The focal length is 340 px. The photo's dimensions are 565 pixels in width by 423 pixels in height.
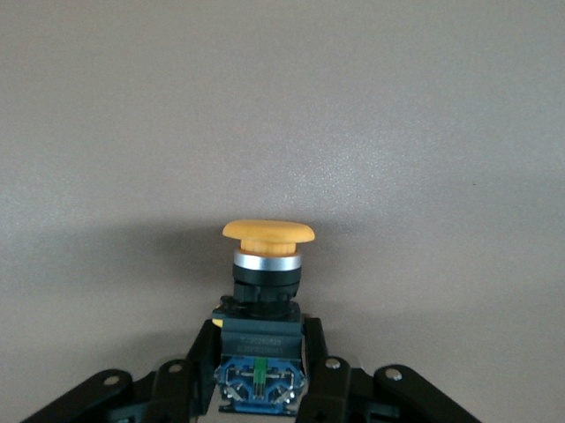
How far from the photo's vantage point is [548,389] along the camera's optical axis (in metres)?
0.17

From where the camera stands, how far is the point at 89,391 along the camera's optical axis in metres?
0.10

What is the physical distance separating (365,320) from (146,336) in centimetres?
10.6

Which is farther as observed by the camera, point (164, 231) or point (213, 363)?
point (164, 231)

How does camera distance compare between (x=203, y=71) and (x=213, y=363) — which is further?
(x=203, y=71)

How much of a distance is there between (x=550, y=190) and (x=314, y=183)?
116mm

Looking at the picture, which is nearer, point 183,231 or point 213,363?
point 213,363

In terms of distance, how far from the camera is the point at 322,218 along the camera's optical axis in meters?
0.17

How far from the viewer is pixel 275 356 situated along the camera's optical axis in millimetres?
139

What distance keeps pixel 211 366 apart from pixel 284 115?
116 mm

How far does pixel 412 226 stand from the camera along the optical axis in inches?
6.51

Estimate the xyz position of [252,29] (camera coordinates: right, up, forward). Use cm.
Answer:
(-1.6, 8.9, 16.4)

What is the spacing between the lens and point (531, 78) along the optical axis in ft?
0.54

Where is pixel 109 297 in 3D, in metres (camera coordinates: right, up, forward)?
(-0.084, -0.041, 0.164)

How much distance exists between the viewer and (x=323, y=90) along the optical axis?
165 millimetres

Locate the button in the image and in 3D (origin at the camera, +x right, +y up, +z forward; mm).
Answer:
[267, 233], at (-7, -9, 145)

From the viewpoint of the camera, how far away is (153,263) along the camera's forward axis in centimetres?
16.4

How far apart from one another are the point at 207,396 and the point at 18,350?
0.11m
